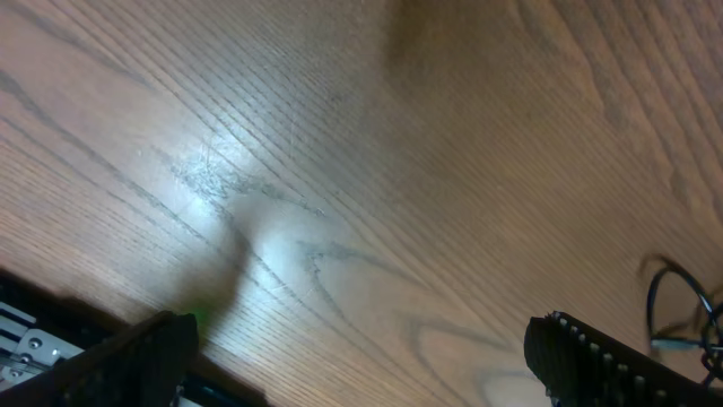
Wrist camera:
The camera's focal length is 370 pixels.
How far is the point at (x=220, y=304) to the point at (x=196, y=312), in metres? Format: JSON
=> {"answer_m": 0.024}
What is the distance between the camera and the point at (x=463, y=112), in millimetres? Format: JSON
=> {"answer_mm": 248}
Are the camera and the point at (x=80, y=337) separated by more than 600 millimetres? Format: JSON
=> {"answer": false}
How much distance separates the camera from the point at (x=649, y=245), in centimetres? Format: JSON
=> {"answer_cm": 29.5}
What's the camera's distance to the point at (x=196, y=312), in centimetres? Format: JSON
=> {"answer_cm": 31.0}
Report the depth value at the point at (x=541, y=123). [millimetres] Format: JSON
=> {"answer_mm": 252}
